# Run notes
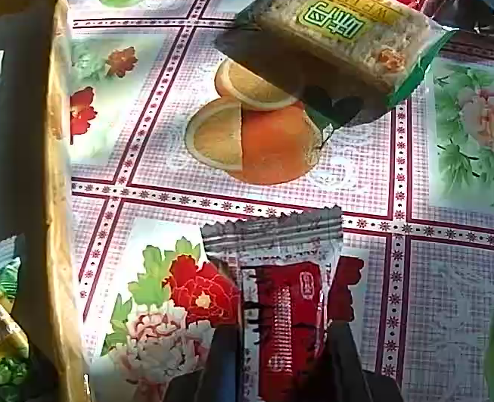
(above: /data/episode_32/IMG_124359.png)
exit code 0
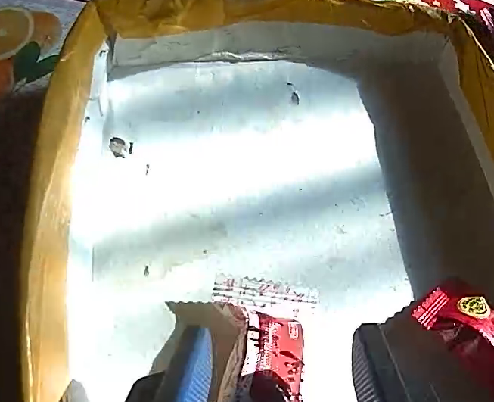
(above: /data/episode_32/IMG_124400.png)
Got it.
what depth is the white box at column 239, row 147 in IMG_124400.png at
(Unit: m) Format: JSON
{"estimate_m": 0.205}
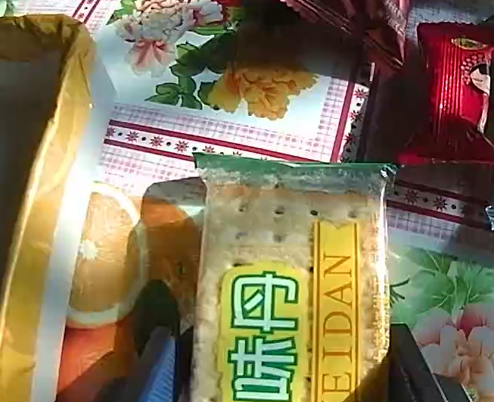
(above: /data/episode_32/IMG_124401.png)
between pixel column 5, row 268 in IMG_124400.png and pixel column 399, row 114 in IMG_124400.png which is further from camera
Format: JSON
{"estimate": "pixel column 399, row 114 in IMG_124400.png"}
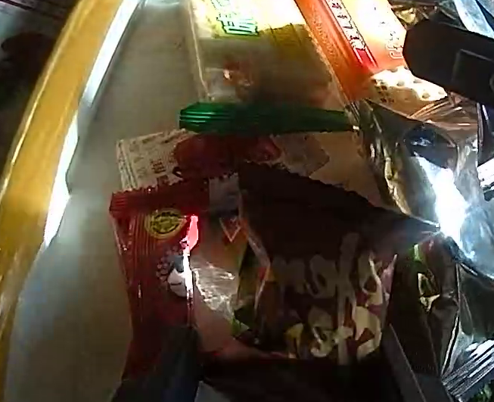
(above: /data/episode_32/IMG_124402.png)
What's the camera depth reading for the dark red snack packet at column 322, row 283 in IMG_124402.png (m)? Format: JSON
{"estimate_m": 0.102}
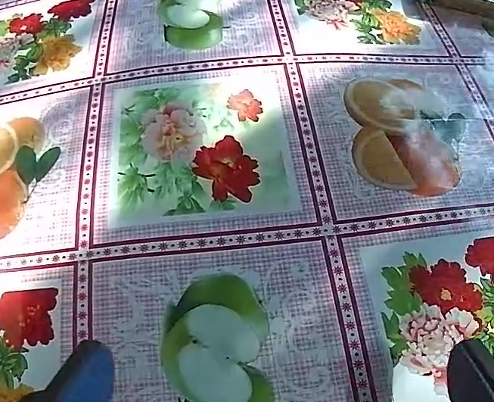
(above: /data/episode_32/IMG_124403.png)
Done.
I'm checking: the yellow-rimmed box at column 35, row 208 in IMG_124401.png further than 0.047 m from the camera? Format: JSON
{"estimate": true}
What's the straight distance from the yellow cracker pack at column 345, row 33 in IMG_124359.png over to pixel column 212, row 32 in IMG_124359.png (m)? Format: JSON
{"estimate_m": 0.080}
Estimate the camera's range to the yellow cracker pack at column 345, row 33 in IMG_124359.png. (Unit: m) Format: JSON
{"estimate_m": 0.218}
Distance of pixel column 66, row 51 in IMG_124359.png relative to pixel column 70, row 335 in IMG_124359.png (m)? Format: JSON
{"estimate_m": 0.160}
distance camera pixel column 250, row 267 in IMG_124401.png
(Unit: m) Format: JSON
{"estimate_m": 0.112}
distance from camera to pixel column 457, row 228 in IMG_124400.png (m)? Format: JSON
{"estimate_m": 0.190}
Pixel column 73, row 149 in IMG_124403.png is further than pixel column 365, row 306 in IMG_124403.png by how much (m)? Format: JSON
{"estimate_m": 0.048}
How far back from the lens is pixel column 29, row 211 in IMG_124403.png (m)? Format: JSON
{"estimate_m": 0.235}
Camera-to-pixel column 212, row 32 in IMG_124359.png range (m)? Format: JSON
{"estimate_m": 0.258}
